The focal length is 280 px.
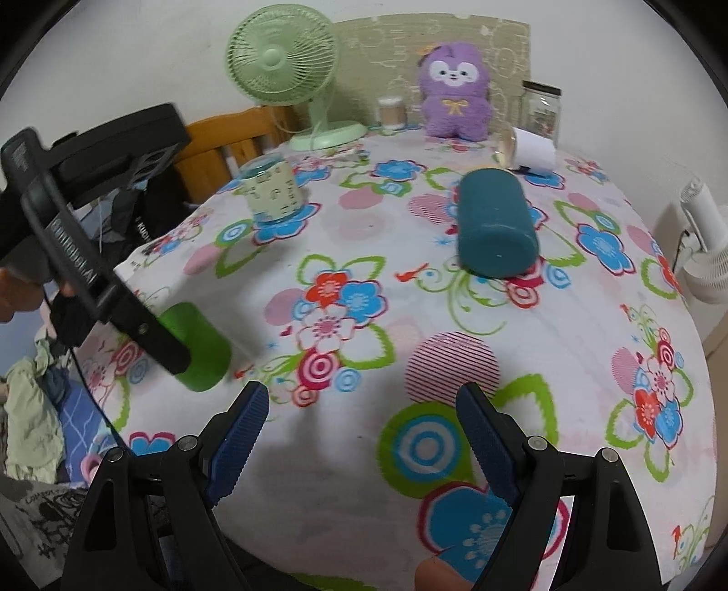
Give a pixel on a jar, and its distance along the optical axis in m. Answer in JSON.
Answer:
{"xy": [542, 109], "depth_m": 0.302}

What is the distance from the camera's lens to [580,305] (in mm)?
173

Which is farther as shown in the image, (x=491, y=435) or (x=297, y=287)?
(x=297, y=287)

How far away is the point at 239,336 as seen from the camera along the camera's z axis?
0.671 feet

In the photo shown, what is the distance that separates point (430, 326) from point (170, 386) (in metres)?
0.21

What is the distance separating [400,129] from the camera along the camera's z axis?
0.51 m

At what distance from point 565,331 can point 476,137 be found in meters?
0.43

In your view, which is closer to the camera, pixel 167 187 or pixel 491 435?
pixel 491 435

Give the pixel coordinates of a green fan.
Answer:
(287, 59)

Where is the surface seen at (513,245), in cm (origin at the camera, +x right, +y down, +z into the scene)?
(10.5, -4.6, 17.2)

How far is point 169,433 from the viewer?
0.507ft

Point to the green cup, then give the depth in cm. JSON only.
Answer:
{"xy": [200, 350], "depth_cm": 16.0}

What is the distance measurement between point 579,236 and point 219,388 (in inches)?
14.28

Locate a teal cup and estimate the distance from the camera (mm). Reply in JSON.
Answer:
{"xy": [496, 227], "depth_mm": 169}

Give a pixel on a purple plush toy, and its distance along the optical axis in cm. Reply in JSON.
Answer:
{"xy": [457, 87], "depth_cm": 36.2}

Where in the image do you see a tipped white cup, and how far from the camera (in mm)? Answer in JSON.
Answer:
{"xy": [535, 148], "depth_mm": 278}

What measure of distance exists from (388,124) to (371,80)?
0.12m

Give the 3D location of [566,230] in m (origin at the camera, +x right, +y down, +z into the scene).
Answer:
(0.219, -0.086, 0.232)

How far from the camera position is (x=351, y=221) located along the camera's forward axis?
0.923 ft

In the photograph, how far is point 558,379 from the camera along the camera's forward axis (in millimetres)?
143

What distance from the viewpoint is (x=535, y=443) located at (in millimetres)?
67

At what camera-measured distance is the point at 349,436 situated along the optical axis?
0.15m

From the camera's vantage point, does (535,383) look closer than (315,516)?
No
